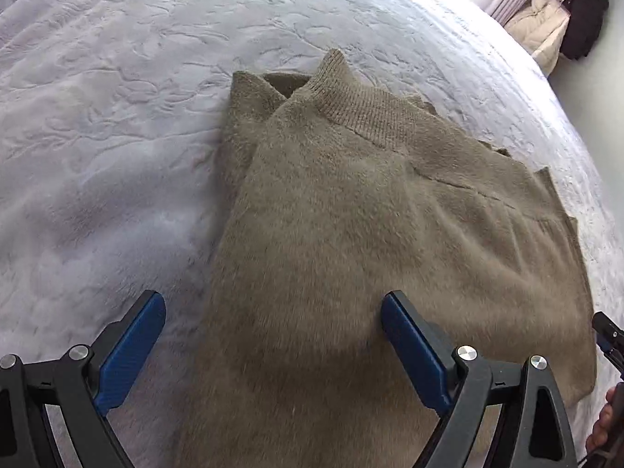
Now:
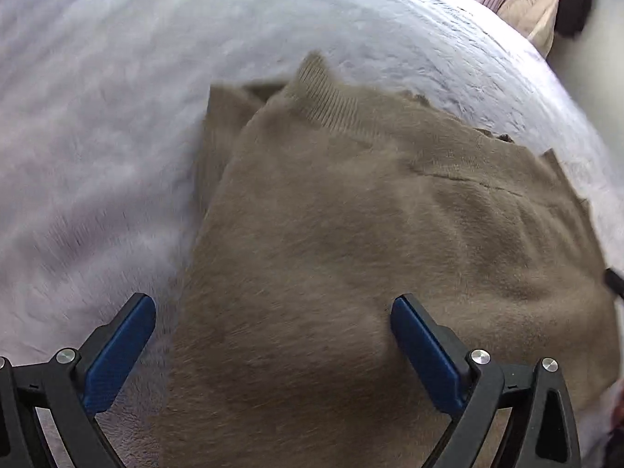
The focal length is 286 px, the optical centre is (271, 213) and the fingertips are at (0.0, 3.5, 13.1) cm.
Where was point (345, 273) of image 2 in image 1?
[364, 263]
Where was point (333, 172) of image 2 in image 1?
[352, 168]
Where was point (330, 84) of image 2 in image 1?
[349, 83]
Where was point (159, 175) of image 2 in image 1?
[178, 155]
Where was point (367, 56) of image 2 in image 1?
[380, 58]
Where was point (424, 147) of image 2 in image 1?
[431, 152]
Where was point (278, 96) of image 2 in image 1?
[302, 90]
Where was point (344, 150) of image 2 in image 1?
[360, 149]
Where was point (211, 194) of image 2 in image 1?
[240, 178]
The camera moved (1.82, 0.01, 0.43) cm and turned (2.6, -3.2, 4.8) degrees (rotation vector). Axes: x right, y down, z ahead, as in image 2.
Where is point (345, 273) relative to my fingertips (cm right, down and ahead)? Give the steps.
Match in image 1: (364, 263)
Lens distortion: small
With the camera's turn undone = (364, 263) rotated by (-2.6, 3.2, -4.8) degrees = (387, 269)
Parallax in x = 387 - 345 = 42 px
Pixels from centre = 387 - 271 = 116 px
Depth = (focal length * move right - pixels from centre * move ahead) / parallax = (286 * 1.82 - 116 * 0.43) / 42 = (520.52 - 49.88) / 42 = 470.64 / 42 = 11.2 cm
Right of the camera = (x - centre x) * depth / focal length = (345 - 271) * 11.2 / 286 = 2.9 cm
Down from the camera = (y - centre y) * depth / focal length = (273 - 213) * 11.2 / 286 = 2.3 cm
Offset = (right, down, depth) - fingertips = (2.9, 2.3, 11.2) - (0.0, 3.5, 13.1) = (2.9, -1.2, -1.9) cm
Would closing now pinch that exact spot? maybe
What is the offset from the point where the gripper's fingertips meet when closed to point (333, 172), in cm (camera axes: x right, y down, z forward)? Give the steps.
Match in image 1: (352, 168)
Lens distortion: small
With the camera's turn undone = (352, 168) rotated by (-2.6, 3.2, -4.8) degrees = (365, 173)
Parallax in x = 365 - 333 = 32 px
Pixels from centre = 365 - 271 = 94 px
Depth = (focal length * move right - pixels from centre * move ahead) / parallax = (286 * 1.82 - 94 * 0.43) / 32 = (520.52 - 40.42) / 32 = 480.1 / 32 = 15.0 cm
Right of the camera ≈ 3.4 cm
Down from the camera ≈ -2.2 cm
Offset = (right, down, depth) - fingertips = (3.4, -2.2, 15.0) - (0.0, 3.5, 13.1) = (3.4, -5.7, 1.9) cm
Would closing now pinch that exact spot? no
